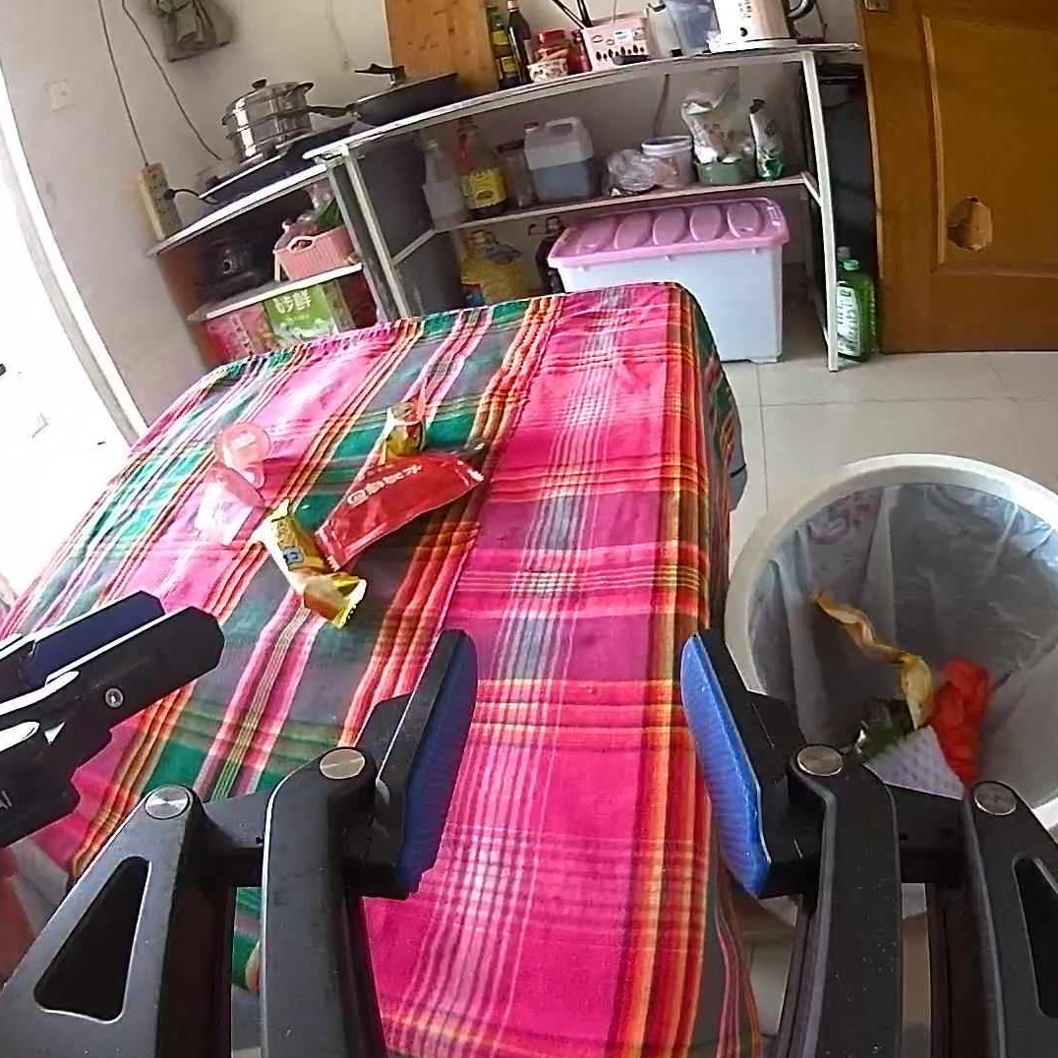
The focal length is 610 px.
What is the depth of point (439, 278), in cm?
159.7
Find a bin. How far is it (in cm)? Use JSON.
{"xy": [963, 558], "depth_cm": 34.9}
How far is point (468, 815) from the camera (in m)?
0.196
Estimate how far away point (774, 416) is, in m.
1.206
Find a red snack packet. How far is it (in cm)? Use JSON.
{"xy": [411, 487], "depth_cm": 33.5}
